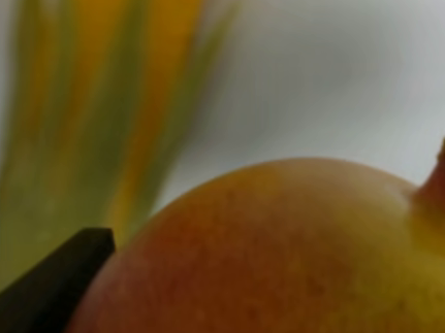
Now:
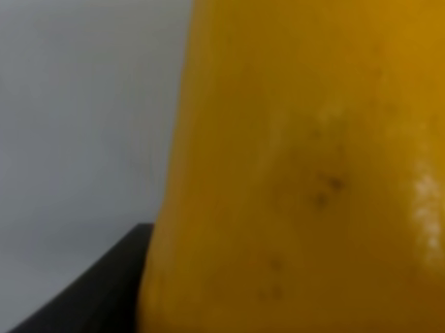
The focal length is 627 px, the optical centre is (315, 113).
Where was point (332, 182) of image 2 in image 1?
out of view
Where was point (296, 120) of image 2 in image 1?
out of view
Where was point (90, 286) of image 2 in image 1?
on the gripper
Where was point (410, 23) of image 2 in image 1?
out of view
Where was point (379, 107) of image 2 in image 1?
out of view
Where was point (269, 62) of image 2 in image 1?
out of view
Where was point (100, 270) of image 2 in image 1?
on the gripper
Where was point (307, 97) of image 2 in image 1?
out of view
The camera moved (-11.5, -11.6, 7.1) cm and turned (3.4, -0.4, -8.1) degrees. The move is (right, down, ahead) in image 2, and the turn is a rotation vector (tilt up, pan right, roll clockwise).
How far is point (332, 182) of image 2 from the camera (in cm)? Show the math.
In image 1: out of view, so can't triangulate
Depth by eye: about 7.8 cm
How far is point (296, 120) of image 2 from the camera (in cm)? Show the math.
In image 1: out of view, so can't triangulate
Depth by eye: about 7.9 cm
